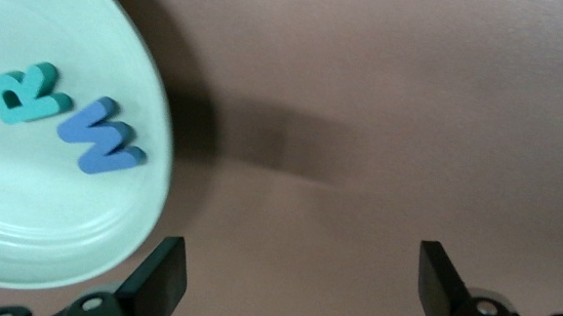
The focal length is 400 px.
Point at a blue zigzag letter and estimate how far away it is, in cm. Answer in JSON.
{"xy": [84, 126], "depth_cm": 20.2}
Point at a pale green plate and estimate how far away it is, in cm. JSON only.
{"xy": [69, 223], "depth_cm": 22.7}
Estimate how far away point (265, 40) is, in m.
0.19
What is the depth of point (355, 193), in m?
0.22
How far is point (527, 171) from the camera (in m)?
0.21
